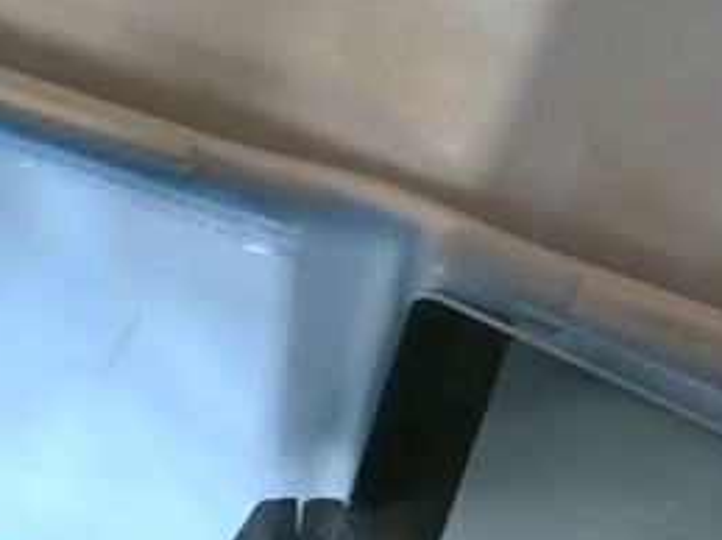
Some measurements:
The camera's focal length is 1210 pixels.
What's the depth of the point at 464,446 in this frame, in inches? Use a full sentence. The z-distance from the camera to the point at 464,446 is 5 inches.
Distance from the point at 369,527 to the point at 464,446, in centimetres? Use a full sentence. The point at 464,446 and the point at 369,527 are 2 centimetres apart.
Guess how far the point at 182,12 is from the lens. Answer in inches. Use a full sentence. Relative to the camera, the point at 182,12 sits at a depth of 5 inches.
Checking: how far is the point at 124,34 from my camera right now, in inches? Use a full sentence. The point at 124,34 sits 5 inches from the camera.
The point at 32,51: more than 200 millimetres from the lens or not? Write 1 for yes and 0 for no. 0
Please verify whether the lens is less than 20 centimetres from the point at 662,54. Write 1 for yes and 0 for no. 1
